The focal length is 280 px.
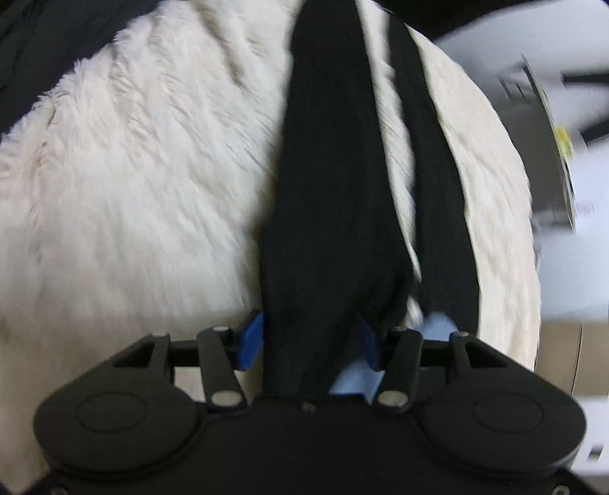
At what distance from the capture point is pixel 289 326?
0.547 feet

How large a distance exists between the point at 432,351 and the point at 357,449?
6.3 centimetres

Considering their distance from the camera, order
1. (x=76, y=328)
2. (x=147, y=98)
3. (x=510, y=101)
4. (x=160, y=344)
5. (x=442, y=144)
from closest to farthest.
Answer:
1. (x=160, y=344)
2. (x=76, y=328)
3. (x=147, y=98)
4. (x=442, y=144)
5. (x=510, y=101)

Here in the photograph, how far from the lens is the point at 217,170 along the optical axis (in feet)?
0.548

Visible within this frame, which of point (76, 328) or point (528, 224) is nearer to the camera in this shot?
point (76, 328)

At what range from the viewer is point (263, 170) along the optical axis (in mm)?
185

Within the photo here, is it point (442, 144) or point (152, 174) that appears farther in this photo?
point (442, 144)

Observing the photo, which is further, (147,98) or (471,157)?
(471,157)

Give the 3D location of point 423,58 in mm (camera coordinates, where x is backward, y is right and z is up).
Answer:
(-378, 198, 337)

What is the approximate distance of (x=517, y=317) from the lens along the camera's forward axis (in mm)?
480

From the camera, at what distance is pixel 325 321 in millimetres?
180

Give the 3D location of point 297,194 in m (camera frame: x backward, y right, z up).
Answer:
(-0.194, -0.008, 0.040)

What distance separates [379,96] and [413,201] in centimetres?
12.8

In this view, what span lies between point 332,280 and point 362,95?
189 millimetres

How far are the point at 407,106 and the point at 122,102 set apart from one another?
0.305 metres

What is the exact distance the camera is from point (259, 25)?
201mm

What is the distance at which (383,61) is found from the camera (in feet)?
0.997

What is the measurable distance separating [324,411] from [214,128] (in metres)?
0.177

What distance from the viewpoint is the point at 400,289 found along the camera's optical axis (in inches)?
9.04

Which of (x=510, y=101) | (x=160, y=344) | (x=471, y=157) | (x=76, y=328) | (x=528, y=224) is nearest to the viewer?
(x=160, y=344)

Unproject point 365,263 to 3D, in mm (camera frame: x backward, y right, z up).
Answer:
(-215, 43, -9)

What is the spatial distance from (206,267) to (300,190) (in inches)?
3.31

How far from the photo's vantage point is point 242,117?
0.180m
